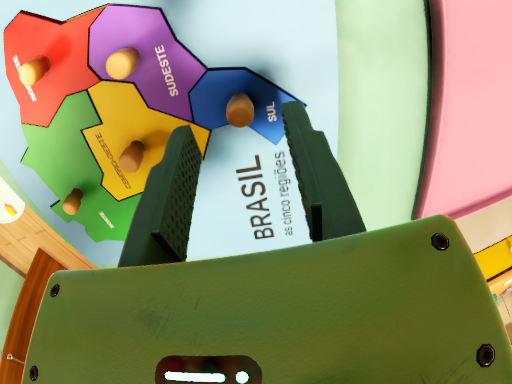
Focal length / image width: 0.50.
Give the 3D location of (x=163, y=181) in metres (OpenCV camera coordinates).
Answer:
(-0.036, -0.004, 0.096)

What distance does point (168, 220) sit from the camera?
3.40 inches

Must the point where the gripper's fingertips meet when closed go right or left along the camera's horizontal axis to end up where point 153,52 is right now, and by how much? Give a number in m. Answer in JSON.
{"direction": "left", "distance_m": 0.051}

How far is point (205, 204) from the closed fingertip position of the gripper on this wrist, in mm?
102

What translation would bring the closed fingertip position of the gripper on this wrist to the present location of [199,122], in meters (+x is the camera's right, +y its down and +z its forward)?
(-0.028, -0.007, 0.024)

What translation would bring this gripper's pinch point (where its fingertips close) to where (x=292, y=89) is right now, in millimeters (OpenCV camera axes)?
(33, -25, 13)

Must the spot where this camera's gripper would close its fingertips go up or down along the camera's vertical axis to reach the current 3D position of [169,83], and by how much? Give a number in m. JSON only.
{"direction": "up", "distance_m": 0.027}

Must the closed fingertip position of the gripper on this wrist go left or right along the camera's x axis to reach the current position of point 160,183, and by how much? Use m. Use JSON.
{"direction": "left", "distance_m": 0.028}

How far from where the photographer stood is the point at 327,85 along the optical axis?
0.497ft

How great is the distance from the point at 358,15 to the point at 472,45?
0.109m

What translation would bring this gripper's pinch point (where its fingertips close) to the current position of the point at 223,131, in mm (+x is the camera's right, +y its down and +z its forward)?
(-13, -2, 32)

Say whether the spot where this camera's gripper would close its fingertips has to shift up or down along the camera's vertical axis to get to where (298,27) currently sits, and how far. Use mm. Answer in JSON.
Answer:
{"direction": "up", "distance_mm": 54}

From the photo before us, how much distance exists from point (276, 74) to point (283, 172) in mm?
79

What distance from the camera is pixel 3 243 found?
1.648 metres

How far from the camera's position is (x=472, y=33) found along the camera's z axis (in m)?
0.126

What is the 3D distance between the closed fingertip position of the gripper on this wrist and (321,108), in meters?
0.060

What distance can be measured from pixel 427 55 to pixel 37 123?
1.017ft

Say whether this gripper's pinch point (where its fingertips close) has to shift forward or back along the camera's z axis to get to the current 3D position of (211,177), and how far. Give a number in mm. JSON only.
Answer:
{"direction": "forward", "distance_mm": 61}

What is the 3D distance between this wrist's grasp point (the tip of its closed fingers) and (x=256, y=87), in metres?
0.028

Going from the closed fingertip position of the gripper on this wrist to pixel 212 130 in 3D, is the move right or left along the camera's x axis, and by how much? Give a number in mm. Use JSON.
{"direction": "left", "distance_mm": 20}
